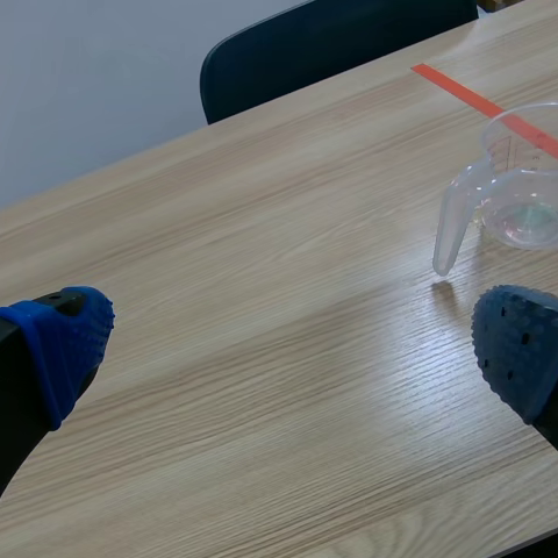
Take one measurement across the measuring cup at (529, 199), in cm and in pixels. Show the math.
Actual span ≈ 11.3 cm
Endpoints: (508, 112), (542, 248)
Apparent span = √((542 − 508)² + (248 − 112)²) = 140 px
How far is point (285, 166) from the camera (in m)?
0.54
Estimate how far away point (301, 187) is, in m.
0.51
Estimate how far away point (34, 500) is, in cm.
34.5
